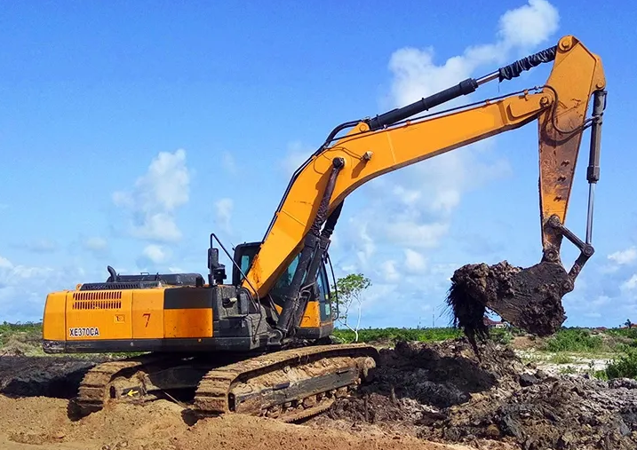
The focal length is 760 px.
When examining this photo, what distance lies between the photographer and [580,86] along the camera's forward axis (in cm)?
1091

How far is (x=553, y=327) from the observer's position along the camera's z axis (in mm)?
10320

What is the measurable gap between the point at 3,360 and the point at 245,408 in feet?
44.3

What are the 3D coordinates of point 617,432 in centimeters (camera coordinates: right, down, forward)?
(371, 257, 945)

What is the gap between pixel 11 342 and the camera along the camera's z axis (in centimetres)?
3183

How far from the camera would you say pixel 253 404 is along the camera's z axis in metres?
10.6

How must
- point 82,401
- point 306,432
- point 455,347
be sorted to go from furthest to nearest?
point 455,347
point 82,401
point 306,432

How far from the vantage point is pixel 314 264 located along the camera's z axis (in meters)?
12.1

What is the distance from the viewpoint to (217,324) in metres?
11.2

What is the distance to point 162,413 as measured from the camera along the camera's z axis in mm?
10414

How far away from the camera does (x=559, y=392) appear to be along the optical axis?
11.0 meters

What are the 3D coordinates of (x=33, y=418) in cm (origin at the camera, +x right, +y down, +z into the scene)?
(-419, 284, 1120)

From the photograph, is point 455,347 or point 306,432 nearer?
point 306,432

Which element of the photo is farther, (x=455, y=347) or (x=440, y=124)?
(x=455, y=347)

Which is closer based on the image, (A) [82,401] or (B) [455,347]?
(A) [82,401]

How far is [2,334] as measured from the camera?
125 ft

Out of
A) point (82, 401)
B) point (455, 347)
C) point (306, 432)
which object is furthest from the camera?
point (455, 347)

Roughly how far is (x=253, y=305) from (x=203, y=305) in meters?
0.87

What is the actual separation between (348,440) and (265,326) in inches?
133

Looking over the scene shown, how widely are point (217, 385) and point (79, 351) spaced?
9.30 feet

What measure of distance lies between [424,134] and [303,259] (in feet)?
8.82

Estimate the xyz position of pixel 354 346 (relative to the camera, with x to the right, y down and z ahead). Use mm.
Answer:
(647, 2215, 13883)

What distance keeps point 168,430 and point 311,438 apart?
7.06ft
